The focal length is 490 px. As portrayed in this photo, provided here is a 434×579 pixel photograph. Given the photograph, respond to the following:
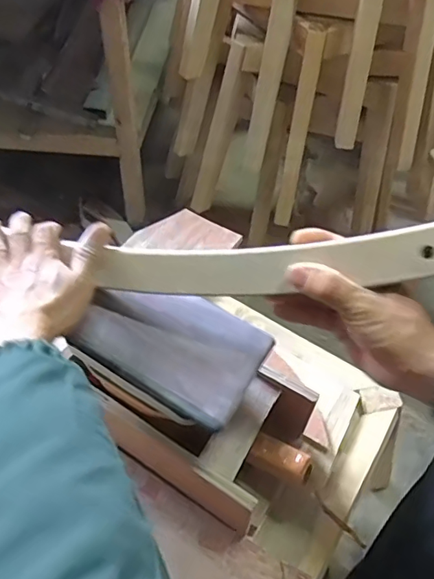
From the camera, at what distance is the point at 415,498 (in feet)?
2.193

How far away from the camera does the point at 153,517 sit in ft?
1.798

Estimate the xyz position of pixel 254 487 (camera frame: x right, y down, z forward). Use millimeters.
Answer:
(42, 223, 568)

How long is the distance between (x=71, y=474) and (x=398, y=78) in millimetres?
974

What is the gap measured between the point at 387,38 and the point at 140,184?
643mm

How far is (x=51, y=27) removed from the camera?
1365mm

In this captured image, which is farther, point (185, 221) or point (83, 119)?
point (83, 119)

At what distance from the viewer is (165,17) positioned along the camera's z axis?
1.687 meters

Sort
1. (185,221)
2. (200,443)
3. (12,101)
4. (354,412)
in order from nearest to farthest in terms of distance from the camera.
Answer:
1. (200,443)
2. (354,412)
3. (185,221)
4. (12,101)

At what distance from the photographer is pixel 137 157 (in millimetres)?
1170

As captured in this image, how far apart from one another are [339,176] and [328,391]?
103.0 centimetres

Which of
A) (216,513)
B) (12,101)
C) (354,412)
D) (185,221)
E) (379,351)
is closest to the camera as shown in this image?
(379,351)

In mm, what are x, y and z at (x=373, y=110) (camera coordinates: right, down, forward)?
(328, -376, 1031)

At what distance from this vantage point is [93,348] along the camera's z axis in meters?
0.463

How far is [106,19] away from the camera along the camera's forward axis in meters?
0.926

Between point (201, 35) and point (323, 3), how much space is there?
23.3 centimetres

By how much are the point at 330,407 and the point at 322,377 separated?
4.0 centimetres

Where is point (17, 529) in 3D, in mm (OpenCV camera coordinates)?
(-91, 109, 227)

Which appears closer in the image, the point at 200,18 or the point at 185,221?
the point at 185,221

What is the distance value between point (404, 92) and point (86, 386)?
921 mm

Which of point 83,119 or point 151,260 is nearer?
point 151,260

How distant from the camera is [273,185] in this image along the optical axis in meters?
1.164

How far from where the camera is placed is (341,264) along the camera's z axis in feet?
1.280
